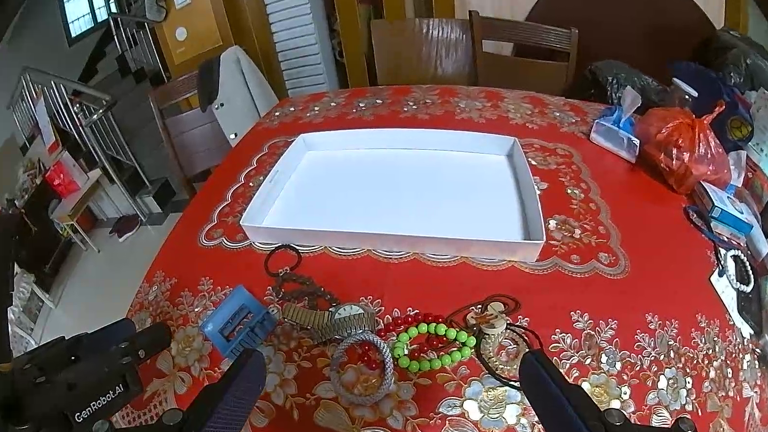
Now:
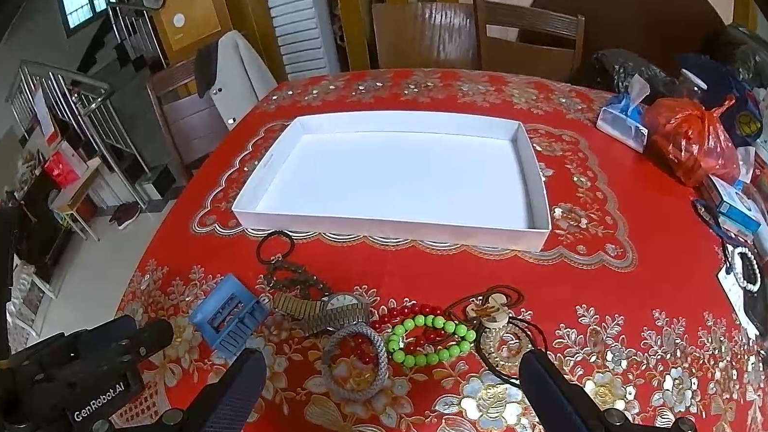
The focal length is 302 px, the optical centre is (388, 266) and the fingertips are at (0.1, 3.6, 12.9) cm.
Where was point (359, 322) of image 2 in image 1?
[365, 330]
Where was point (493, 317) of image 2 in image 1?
[492, 324]
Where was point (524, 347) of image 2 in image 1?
[522, 352]
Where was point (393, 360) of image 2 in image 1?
[399, 366]
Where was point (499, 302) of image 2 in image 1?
[497, 309]
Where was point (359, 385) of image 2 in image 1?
[367, 390]
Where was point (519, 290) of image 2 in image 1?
[516, 298]
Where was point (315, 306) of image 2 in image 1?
[323, 316]
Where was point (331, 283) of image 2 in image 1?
[338, 293]
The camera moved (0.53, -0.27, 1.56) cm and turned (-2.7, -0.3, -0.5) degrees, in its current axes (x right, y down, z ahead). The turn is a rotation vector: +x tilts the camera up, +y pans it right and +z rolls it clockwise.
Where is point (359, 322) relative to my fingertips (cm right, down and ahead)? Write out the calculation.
Match in image 1: (365, 330)
Lens distortion: small
Without the rotation = (365, 330) rotated by (2.7, 0.3, 0.5) degrees = (366, 315)
Disparity in x = 366 - 359 = 7 px, too small to triangulate
Depth ≈ 24.2 cm
Right of the camera = (x - centre x) * depth / focal length = (359 - 388) * 24.2 / 302 = -2.3 cm
Down from the camera = (y - centre y) * depth / focal length = (322 - 266) * 24.2 / 302 = 4.5 cm
From the fingertips = (right, down, depth) - fingertips = (-2.3, 4.5, 24.2) - (0.1, 3.6, 12.9) = (-2.4, 0.9, 11.3) cm
Between the fingers? no
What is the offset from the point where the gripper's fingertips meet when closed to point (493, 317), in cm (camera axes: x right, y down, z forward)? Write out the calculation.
Match in image 1: (492, 324)
Lens distortion: small
Without the rotation = (492, 324) rotated by (2.7, 0.3, 0.5) degrees = (492, 310)
Disparity in y = 310 - 317 = -7 px, too small to triangulate
Depth ≈ 22.6 cm
Right of the camera ≈ 8.3 cm
Down from the camera ≈ 4.1 cm
From the fingertips = (right, down, depth) - fingertips = (8.3, 4.1, 22.6) - (0.1, 3.6, 12.9) = (8.2, 0.5, 9.7) cm
Between the fingers? no
